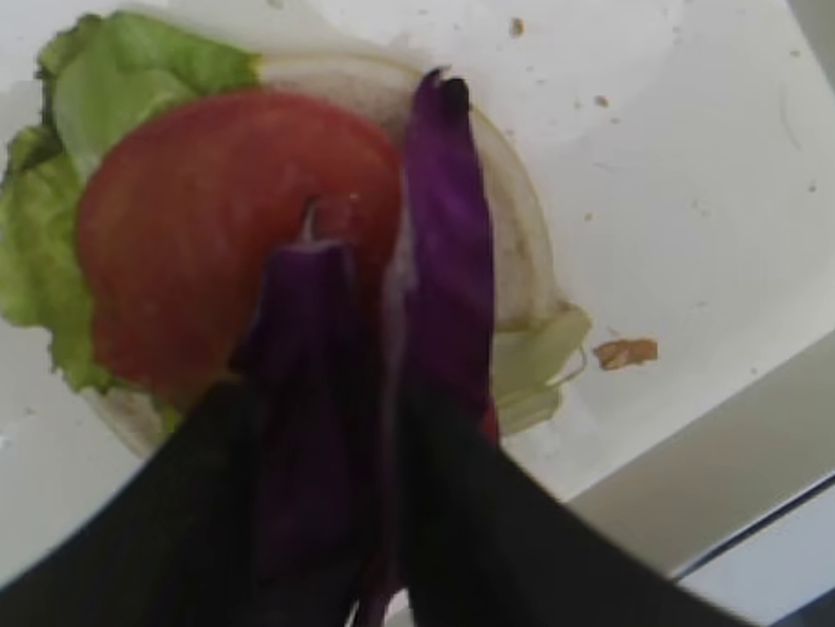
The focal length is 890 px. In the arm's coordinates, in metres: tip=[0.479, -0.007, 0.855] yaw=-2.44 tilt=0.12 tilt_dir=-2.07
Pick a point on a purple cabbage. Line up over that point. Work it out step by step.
Purple cabbage: at (368, 378)
Spot straight below the gripper: (323, 424)
Offset right in the picture ≈ 0.007 m
Offset up in the picture ≈ 0.005 m
Picture right, in the arm's axes = (cos(yaw), sin(yaw)) = (cos(-2.44), sin(-2.44)) = (-0.764, -0.645)
Picture up, in the arm's axes = (-sin(yaw), cos(yaw)) = (0.645, -0.764)
Move = offset right * picture right + offset up * picture up = 0.007 * (-0.764, -0.645) + 0.005 * (0.645, -0.764) = (-0.002, -0.008) m
New position = tip + move = (0.479, -0.007) + (-0.002, -0.008) = (0.477, -0.015) m
Length of the move = sqrt((-0.002)^2 + (-0.008)^2) = 0.008 m
Lined up already (within 0.02 m)? 0.008 < 0.02, so yes
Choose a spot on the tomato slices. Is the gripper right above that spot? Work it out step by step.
Tomato slices: at (220, 239)
Spot straight below the gripper: (323, 424)
Offset right in the picture ≈ -0.013 m
Offset up in the picture ≈ 0.023 m
Picture right, in the arm's axes = (cos(yaw), sin(yaw)) = (cos(-2.44), sin(-2.44)) = (-0.764, -0.645)
Picture up, in the arm's axes = (-sin(yaw), cos(yaw)) = (0.645, -0.764)
Move = offset right * picture right + offset up * picture up = -0.013 * (-0.764, -0.645) + 0.023 * (0.645, -0.764) = (0.025, -0.009) m
New position = tip + move = (0.479, -0.007) + (0.025, -0.009) = (0.504, -0.016) m
Length of the move = sqrt(0.025^2 + (-0.009)^2) = 0.027 m
Lined up (within 0.02 m)? 0.027 >= 0.02, so no
